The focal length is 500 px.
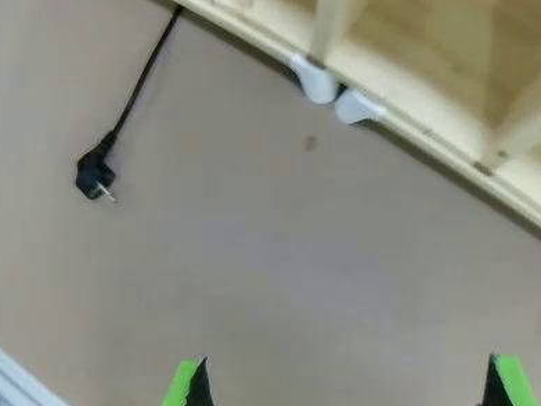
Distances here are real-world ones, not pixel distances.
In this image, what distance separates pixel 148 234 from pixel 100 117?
14.0 cm

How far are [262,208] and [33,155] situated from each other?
0.256 metres

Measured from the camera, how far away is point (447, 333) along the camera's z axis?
46.5cm

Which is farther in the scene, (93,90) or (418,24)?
(93,90)

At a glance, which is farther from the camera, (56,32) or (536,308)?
(56,32)

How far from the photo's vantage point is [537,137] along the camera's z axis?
35.1 centimetres

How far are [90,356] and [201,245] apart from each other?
0.156 m

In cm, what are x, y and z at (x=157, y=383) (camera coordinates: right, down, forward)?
(-11.2, 16.9, 45.1)

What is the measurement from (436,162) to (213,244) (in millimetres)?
244

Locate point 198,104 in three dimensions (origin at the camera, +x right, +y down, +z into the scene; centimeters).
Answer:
(-7.6, -10.3, 51.7)

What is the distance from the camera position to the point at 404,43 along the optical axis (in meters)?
0.460

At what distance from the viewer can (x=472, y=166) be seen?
44.9 centimetres

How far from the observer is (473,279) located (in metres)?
0.477

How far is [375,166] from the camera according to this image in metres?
0.503

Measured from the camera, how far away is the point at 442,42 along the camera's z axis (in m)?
0.461

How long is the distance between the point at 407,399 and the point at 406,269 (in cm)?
13.0

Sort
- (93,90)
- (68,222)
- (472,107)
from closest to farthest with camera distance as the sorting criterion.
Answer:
(472,107) < (68,222) < (93,90)

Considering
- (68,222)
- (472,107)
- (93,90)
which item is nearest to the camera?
(472,107)

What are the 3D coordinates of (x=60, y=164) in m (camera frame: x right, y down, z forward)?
(-0.224, -0.042, 0.500)

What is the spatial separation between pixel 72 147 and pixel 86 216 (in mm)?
78

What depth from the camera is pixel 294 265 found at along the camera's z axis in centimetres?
47.9

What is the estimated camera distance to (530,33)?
0.466 meters
